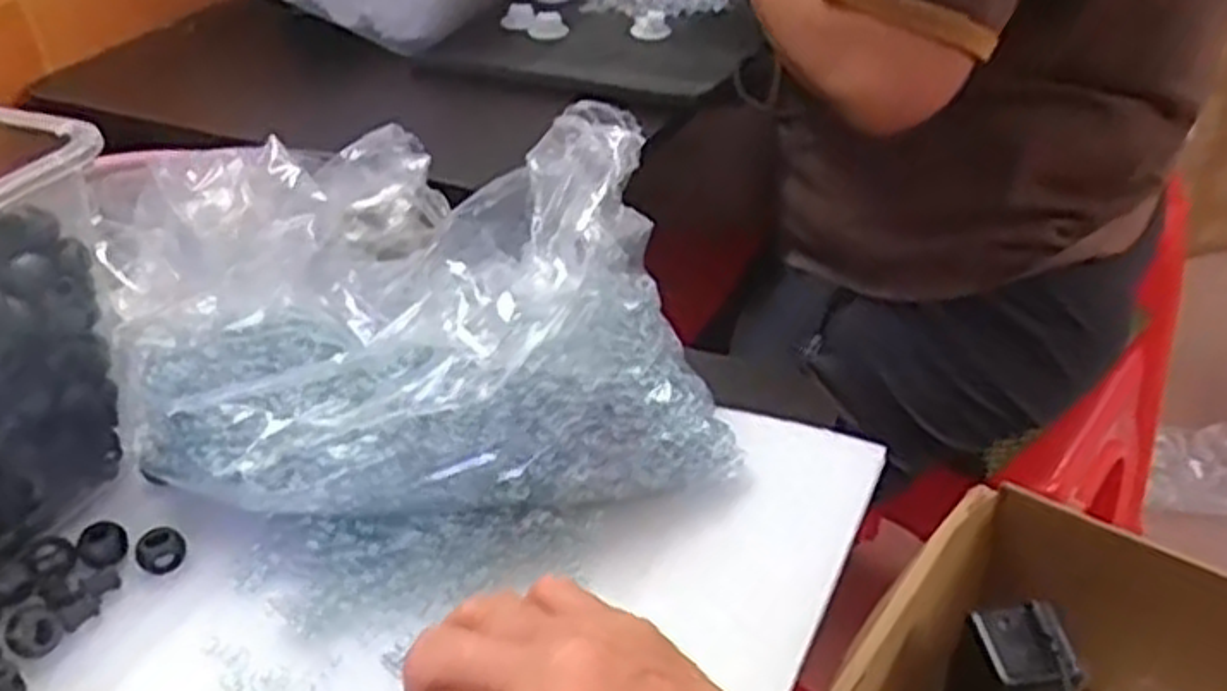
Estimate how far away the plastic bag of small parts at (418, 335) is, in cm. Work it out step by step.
Edge pixels: (139, 460), (710, 393)
Actual span: about 22.5 cm
Span in pixels = sqrt((710 - 139)^2 + (460 - 393)^2) = 575 px
Focal length: about 1080 px
Distance = focal length * actual span / span in pixels = 1080 * 22.5 / 575 = 42.3 cm
